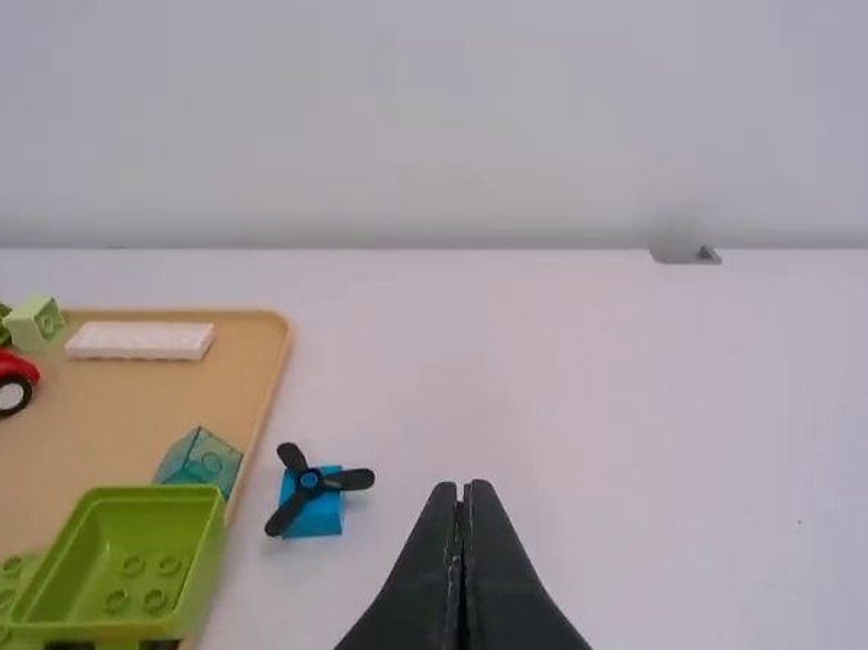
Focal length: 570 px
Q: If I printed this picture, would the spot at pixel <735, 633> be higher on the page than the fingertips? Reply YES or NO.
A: NO.
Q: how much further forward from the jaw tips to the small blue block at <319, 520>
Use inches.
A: 5.6 inches.
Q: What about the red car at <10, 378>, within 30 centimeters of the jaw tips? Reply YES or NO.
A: NO.
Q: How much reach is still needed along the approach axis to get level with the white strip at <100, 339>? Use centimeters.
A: 29.0 centimeters.
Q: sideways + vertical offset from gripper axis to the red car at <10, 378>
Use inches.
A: 11.2 inches to the left, 4.9 inches down.
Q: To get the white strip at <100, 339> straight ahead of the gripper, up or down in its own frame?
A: Down.
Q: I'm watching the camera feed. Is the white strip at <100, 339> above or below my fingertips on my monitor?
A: Above.
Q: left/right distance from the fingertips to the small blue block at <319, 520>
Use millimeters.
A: 71 millimeters to the left.
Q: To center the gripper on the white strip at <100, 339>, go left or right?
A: Left.
